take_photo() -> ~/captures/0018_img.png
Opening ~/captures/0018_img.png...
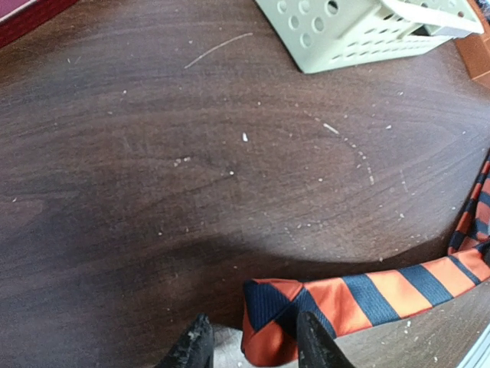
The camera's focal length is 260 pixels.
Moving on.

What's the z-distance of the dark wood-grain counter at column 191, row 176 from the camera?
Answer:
It's about 127 millimetres away.
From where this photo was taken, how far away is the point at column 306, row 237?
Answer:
Close to 143 millimetres.
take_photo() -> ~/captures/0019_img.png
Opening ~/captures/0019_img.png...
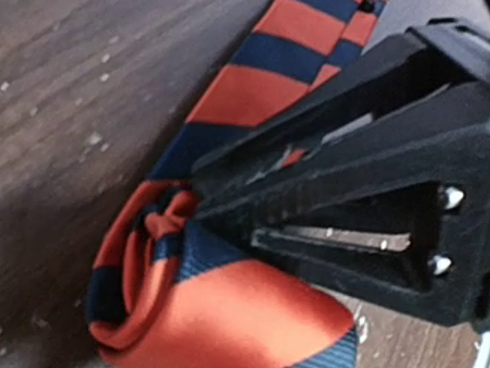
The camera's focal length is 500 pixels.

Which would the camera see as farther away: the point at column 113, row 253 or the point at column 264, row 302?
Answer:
The point at column 113, row 253, I'd say.
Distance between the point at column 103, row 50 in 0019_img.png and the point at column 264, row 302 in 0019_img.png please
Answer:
I get 96 millimetres.
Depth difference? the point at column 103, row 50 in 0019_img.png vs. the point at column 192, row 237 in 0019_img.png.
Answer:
50 millimetres.
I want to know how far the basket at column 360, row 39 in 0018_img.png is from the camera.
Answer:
That's 118 millimetres.
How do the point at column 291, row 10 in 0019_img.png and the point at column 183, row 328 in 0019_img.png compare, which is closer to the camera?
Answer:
The point at column 183, row 328 in 0019_img.png is nearer.
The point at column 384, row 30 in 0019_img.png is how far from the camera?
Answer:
Depth: 287 millimetres.
